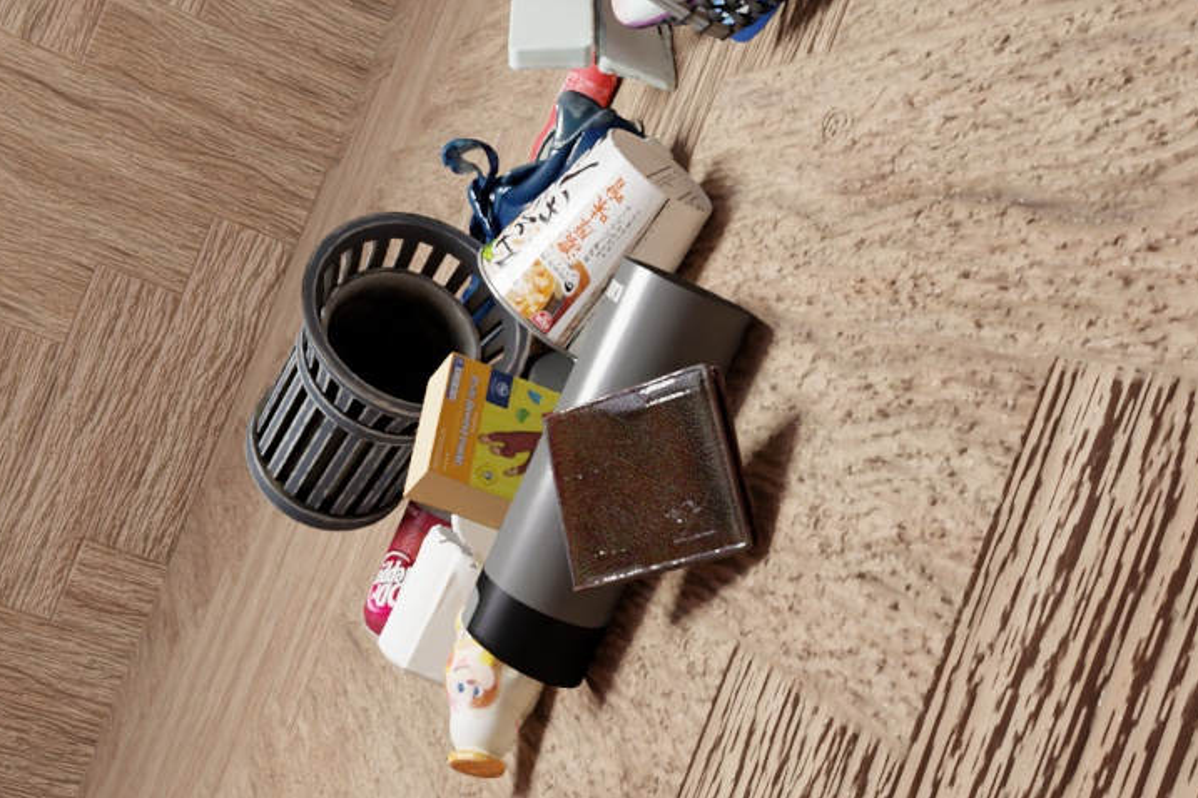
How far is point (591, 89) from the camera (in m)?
1.31
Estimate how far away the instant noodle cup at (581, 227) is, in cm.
102.1
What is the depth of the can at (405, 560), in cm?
119.8
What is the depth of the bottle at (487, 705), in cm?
95.9
